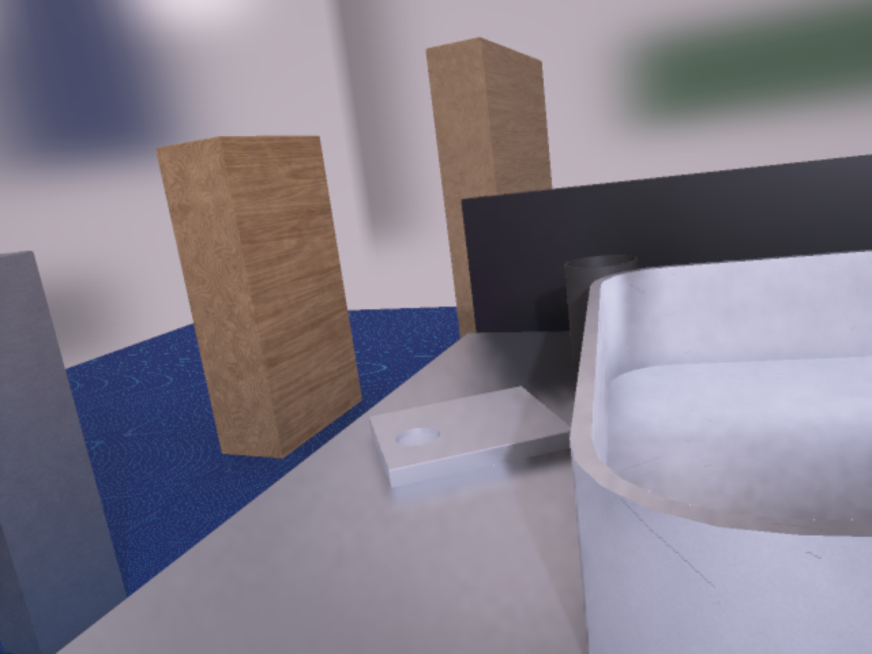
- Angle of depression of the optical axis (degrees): 13
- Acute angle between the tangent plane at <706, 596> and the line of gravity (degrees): 0
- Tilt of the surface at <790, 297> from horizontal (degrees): 90
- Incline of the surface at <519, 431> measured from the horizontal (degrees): 0
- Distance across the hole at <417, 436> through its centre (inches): 0.9
